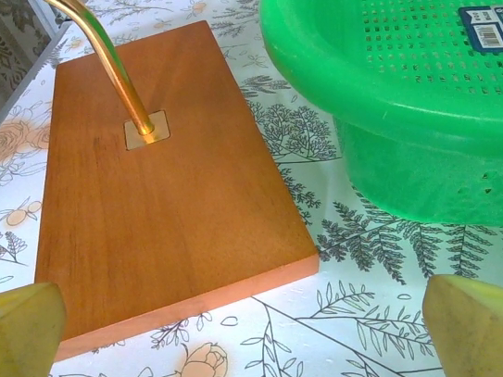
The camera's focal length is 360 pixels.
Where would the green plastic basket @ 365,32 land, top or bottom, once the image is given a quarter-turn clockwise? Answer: bottom
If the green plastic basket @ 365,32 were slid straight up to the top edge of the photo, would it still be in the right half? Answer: yes
